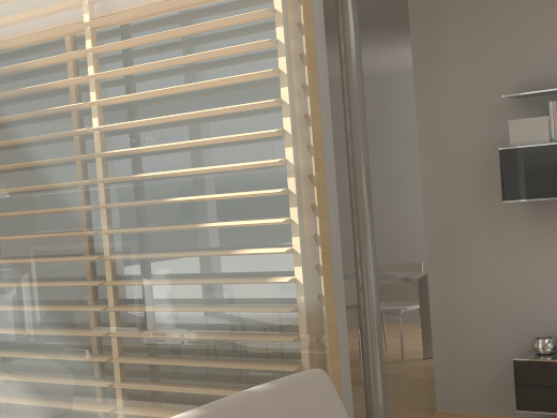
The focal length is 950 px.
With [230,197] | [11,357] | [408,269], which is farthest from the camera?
[408,269]

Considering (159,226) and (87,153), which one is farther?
(159,226)

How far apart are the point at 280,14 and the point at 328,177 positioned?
34.7 inches

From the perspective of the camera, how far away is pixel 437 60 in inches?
233

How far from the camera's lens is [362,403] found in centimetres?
661

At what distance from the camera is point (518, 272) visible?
5676 mm

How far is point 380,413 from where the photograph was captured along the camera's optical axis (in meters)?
5.24

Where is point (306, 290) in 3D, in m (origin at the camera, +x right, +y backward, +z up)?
(0.14, -4.80, -0.42)

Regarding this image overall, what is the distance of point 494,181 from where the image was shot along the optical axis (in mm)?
5736

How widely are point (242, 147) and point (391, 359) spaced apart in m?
4.30

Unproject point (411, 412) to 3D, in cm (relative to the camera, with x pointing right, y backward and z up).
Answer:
(88, -624, -134)

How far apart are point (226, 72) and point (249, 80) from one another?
0.56 ft

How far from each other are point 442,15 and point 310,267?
1995 mm

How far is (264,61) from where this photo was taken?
461 cm

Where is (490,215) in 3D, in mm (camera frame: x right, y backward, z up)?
(1280, -5761, -43)

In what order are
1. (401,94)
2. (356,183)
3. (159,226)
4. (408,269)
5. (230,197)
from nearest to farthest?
(159,226) < (230,197) < (356,183) < (408,269) < (401,94)

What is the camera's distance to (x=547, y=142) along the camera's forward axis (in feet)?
17.2

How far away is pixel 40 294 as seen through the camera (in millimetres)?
3391

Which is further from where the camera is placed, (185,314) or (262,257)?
(262,257)

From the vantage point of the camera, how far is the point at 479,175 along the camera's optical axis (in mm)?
5787

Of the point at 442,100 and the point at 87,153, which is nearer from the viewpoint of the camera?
the point at 87,153

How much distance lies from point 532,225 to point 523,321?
58cm

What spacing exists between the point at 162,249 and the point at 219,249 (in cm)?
38
